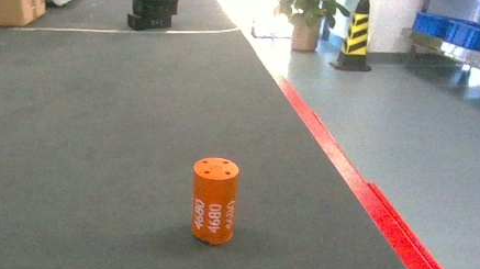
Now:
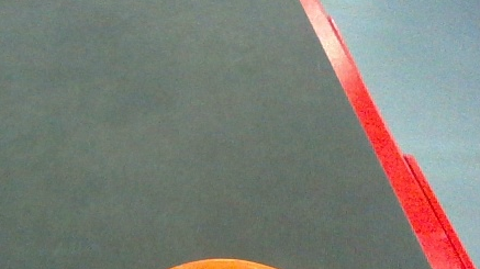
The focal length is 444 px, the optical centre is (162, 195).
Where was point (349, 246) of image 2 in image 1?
[327, 227]
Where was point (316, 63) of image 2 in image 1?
[304, 136]
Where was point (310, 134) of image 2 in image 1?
[299, 173]
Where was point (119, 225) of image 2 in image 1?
[173, 218]
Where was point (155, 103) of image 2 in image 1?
[191, 161]
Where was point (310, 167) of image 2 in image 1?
[299, 189]
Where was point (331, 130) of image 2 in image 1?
[314, 171]
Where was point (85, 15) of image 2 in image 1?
[140, 118]
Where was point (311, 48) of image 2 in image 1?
[300, 129]
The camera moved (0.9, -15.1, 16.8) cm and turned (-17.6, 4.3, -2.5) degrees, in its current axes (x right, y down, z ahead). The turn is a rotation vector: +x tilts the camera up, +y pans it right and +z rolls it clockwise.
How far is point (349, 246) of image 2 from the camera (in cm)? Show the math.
Same point in image 1: (327, 227)
Lens distortion: small
Corrected for the turn = (327, 227) rotated by (17.6, -4.3, 2.5) degrees = (295, 96)
Shift in y = 96 - 246 = -150 px
Pixels from centre = 96 - 195 = -99 px
Depth = (focal length × move down - pixels from centre × move ahead) / shift = (444 × (-15.1) - (-99) × 16.8) / (-150) = (-6704.4 - (-1663.2)) / (-150) = -5041.2 / (-150) = 33.6 cm
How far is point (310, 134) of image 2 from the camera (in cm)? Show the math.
Same point in image 1: (299, 173)
Lens distortion: small
Corrected for the turn = (299, 173) rotated by (17.6, -4.3, 2.5) degrees = (274, 37)
Shift in y = 37 - 134 = -97 px
Pixels from centre = 37 - 195 = -158 px
Depth = (focal length × move down - pixels from centre × move ahead) / shift = (444 × (-15.1) - (-158) × 16.8) / (-97) = (-6704.4 - (-2654.4)) / (-97) = -4050 / (-97) = 41.8 cm
